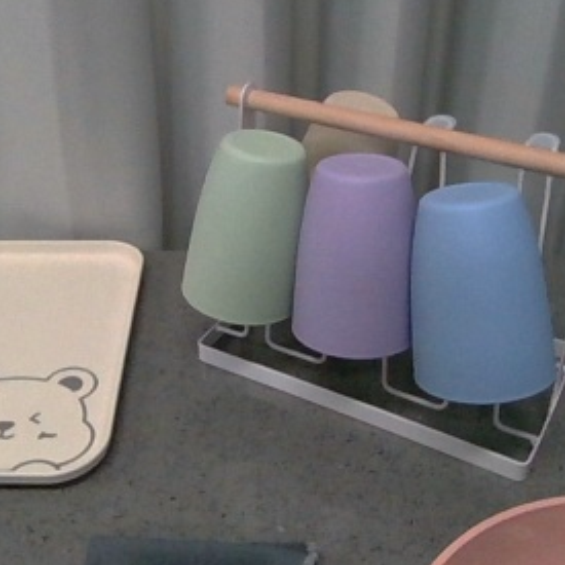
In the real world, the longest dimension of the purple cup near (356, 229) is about twelve centimetres.
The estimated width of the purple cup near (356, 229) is six centimetres.
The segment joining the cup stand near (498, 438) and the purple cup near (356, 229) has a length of sixteen centimetres.
